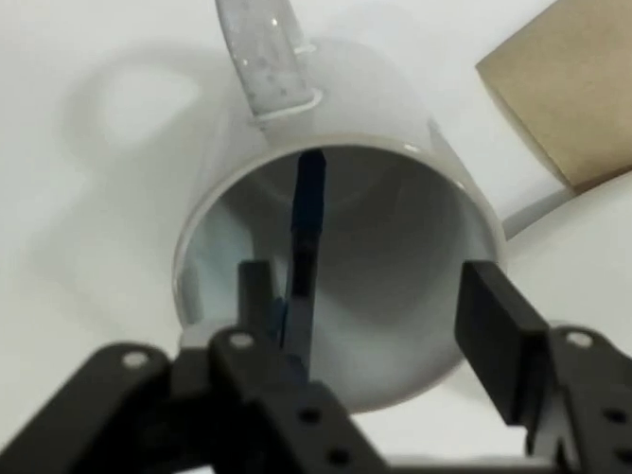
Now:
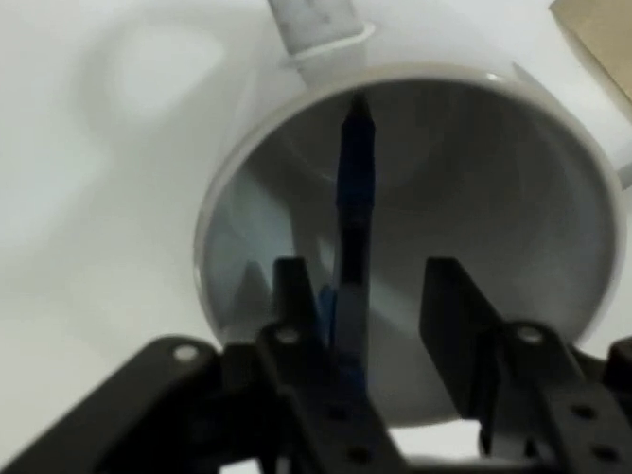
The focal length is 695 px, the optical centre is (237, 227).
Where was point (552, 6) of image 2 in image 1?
[477, 65]
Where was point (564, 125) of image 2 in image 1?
[461, 184]
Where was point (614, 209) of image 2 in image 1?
[498, 250]
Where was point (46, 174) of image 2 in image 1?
[36, 190]
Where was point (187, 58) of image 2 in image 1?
[167, 94]
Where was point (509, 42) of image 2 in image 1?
[442, 93]
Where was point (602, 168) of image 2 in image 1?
[488, 219]
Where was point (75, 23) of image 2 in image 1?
[69, 60]
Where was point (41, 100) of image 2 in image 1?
[35, 125]
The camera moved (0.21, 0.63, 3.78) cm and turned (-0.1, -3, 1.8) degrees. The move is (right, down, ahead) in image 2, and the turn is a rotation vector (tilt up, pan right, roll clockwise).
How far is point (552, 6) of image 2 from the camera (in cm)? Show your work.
In image 1: (477, 65)
Lens distortion: small
Without the rotation = (477, 65) rotated by (0.1, 3, -1.8) degrees = (513, 52)
Disparity in y = 52 - 6 = 46 px
Pixels from centre = 52 - 227 = -175 px
Depth = (focal length * move down - pixels from centre * move ahead) / disparity = (695 * 0.63 - (-175) * 3.78) / 46 = (437.85 - (-661.5)) / 46 = 1099.35 / 46 = 23.9 cm
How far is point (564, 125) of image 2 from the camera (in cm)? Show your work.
In image 1: (461, 184)
Lens distortion: small
Without the rotation = (461, 184) rotated by (0.1, 3, -1.8) degrees = (500, 174)
Disparity in x = 500 - 564 = -64 px
Pixels from centre = 500 - 237 = 263 px
Depth = (focal length * move right - pixels from centre * move ahead) / disparity = (695 * 0.21 - 263 * 3.78) / (-64) = (145.95 - 994.14) / (-64) = -848.19 / (-64) = 13.3 cm
